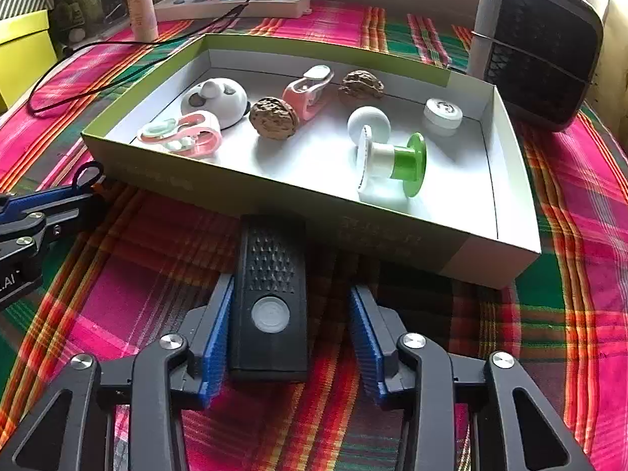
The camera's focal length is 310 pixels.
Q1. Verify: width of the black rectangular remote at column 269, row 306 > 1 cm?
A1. Yep

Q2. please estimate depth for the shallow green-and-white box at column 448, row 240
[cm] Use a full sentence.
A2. The shallow green-and-white box at column 448, row 240 lies at roughly 10.8 cm from the camera.

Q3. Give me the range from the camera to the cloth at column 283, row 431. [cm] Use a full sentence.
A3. The distance between the lens and the cloth at column 283, row 431 is 9.1 cm.

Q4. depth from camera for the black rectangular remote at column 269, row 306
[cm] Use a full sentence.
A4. From the lens, the black rectangular remote at column 269, row 306 is about 10.1 cm away.

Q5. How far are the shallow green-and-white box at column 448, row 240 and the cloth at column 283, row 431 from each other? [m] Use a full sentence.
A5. The real-world distance between the shallow green-and-white box at column 448, row 240 and the cloth at column 283, row 431 is approximately 0.095 m.

